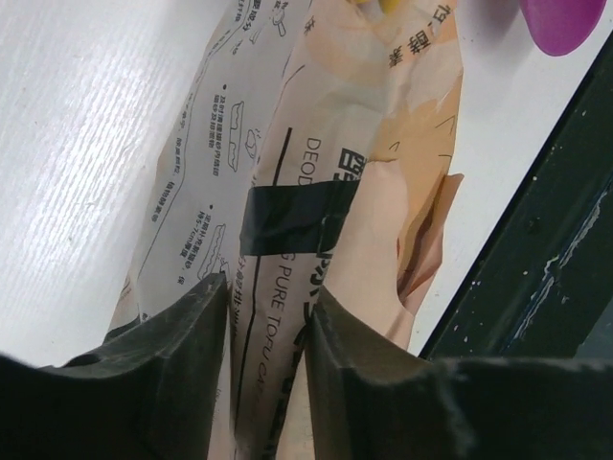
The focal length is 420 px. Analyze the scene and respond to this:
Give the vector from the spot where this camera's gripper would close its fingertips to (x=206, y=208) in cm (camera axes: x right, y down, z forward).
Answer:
(-2.4, -2.7, 1.2)

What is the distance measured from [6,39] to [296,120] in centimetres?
18.1

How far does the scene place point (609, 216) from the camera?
339 millimetres

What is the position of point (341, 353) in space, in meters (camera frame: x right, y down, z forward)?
(0.006, 0.023, 0.079)

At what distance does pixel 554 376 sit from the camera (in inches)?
1.33

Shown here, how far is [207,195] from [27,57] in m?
0.13

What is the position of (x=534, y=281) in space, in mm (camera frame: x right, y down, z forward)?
(177, 40, 332)

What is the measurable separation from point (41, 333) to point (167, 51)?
17.3 cm

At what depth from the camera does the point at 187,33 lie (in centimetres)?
21.7

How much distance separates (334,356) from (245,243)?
0.141 feet

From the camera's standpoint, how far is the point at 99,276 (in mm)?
230

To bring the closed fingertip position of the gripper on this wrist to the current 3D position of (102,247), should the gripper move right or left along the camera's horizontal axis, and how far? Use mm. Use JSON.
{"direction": "left", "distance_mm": 101}

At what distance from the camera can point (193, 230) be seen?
165mm

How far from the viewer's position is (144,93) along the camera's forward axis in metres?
0.22

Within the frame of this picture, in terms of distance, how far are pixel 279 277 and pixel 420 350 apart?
242 mm

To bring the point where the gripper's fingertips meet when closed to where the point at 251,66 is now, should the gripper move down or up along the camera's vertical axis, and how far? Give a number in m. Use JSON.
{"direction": "up", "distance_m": 0.076}

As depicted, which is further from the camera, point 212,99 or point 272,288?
point 212,99

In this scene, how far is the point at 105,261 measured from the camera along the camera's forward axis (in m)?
0.23

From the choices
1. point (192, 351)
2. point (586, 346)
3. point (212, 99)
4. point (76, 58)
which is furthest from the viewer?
point (586, 346)

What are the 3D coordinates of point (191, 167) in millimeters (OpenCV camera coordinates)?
(-48, -26, 170)

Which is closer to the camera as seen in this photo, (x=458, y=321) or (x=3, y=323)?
(x=3, y=323)

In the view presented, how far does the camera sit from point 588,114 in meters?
0.31

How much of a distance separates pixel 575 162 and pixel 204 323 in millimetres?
324

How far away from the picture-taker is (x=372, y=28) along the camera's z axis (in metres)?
0.10

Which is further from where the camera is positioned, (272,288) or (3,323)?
(3,323)

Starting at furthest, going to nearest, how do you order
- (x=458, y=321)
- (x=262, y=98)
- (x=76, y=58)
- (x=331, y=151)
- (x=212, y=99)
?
(x=458, y=321) > (x=76, y=58) > (x=212, y=99) > (x=262, y=98) > (x=331, y=151)

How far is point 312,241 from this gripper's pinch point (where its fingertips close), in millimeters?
49
